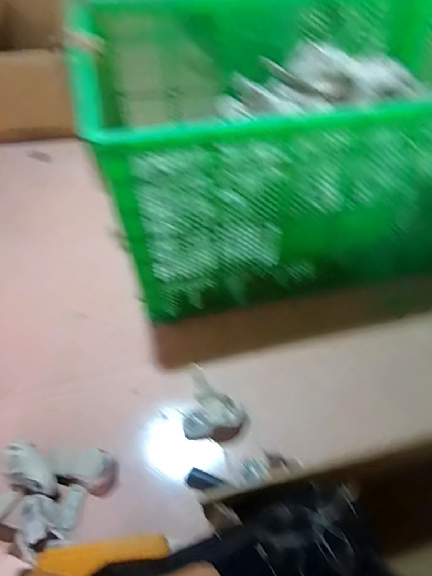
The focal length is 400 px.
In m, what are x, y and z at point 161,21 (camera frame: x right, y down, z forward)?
(-0.144, -0.732, 1.263)

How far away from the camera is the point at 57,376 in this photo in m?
1.157

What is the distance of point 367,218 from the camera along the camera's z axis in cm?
108.1

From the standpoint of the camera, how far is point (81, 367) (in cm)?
116.6

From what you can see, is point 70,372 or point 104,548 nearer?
point 104,548

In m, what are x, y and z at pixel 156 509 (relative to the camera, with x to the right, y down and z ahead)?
(-0.125, 0.466, 0.807)

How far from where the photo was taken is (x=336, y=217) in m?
1.068

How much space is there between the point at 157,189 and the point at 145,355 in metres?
0.497

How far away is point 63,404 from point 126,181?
660 millimetres

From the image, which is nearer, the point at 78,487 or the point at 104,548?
the point at 104,548

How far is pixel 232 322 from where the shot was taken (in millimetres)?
1191

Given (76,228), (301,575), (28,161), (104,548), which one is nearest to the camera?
(301,575)

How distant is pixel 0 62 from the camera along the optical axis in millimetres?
1632

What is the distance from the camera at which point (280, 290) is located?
1.179 meters

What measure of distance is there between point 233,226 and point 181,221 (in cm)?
11.8

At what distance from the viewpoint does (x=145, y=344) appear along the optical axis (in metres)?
1.157

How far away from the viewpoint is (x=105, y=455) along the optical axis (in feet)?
2.764

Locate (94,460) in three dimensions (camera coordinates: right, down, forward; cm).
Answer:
(-25.6, 36.8, 83.9)

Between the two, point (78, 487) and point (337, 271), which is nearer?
point (78, 487)

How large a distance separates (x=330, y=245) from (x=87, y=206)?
0.757m

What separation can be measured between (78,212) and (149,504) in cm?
89.5

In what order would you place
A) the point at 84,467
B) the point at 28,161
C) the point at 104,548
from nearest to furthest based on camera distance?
the point at 104,548, the point at 84,467, the point at 28,161

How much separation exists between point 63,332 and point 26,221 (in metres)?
0.379
